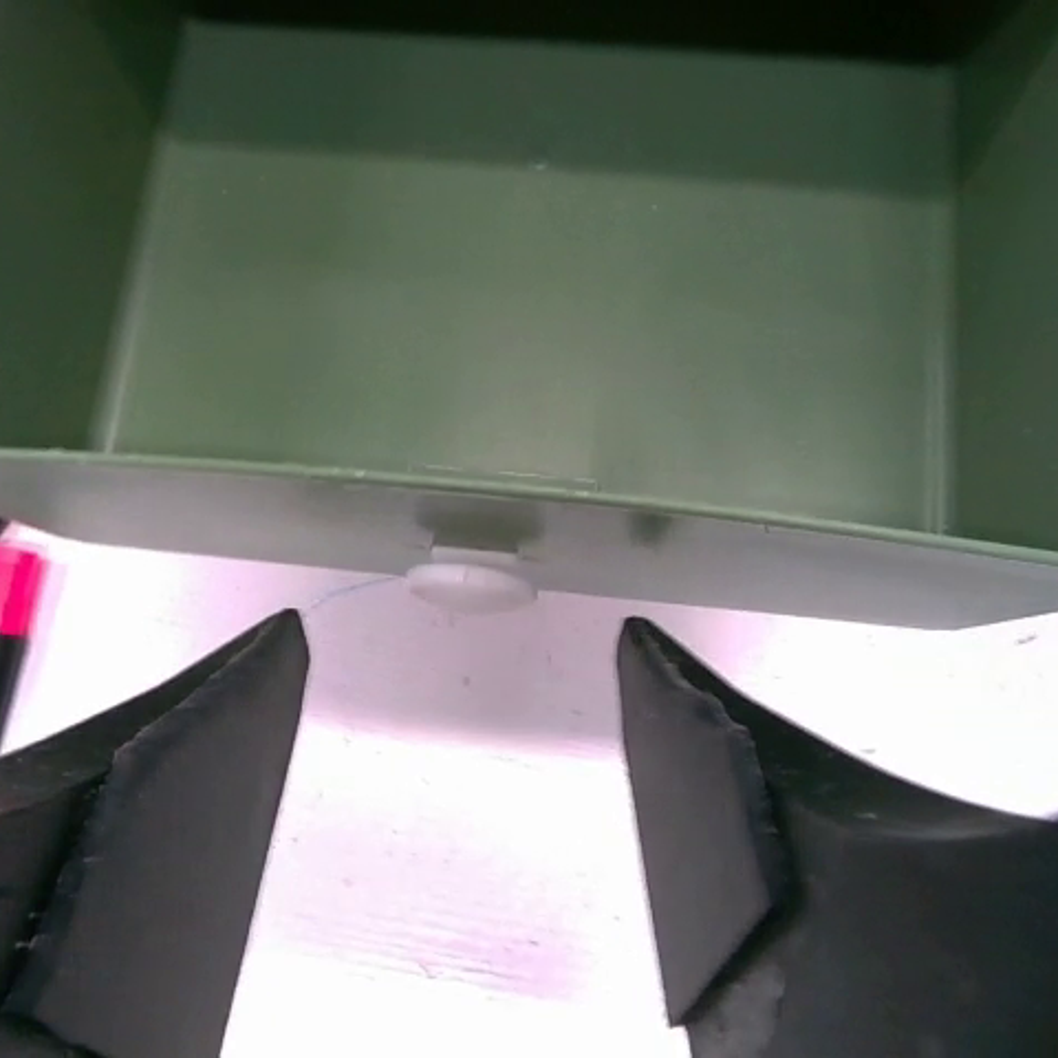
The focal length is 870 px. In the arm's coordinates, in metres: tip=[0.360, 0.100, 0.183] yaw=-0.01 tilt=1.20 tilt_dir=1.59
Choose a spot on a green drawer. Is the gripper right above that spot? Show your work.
Green drawer: pixel (519, 287)
Going straight down, the gripper lands at: (518, 733)
Gap right in the image ≈ 0.010 m
Gap up in the image ≈ 0.078 m
Image right, in the arm's axes = (cos(yaw), sin(yaw)) = (cos(-0.01), sin(-0.01)) = (1.000, -0.010)
Image up, in the arm's axes = (-sin(yaw), cos(yaw)) = (0.010, 1.000)
Move = gap right * image right + gap up * image up = 0.010 * (1.000, -0.010) + 0.078 * (0.010, 1.000) = (0.011, 0.078) m
Target = tip + move = (0.360, 0.100) + (0.011, 0.078) = (0.371, 0.178) m
Length of the move = sqrt(0.011^2 + 0.078^2) = 0.079 m
Lined up (within 0.02 m)? 0.079 >= 0.02, so no
